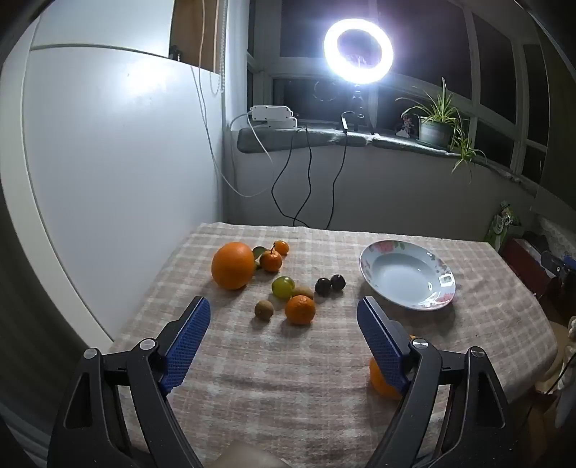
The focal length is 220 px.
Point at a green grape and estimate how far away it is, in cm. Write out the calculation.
Location: (282, 287)
Edges: (271, 288), (295, 288)
Apparent size = 295 - 271 = 24 px
True size: about 3.4 cm
Distance = focal length * true size / apparent size = 220 * 3.4 / 24 = 31.2 cm
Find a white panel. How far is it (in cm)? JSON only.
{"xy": [108, 162], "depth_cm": 22.4}
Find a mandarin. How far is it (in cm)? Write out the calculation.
Location: (300, 310)
Edges: (284, 310), (315, 310)
Apparent size = 315 - 284 = 31 px
True size: about 4.0 cm
Distance = focal length * true size / apparent size = 220 * 4.0 / 31 = 28.4 cm
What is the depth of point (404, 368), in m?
0.06
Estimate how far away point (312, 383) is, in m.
0.20
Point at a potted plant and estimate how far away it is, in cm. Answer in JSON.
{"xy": [437, 122], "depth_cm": 58.8}
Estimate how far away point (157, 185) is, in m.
0.36
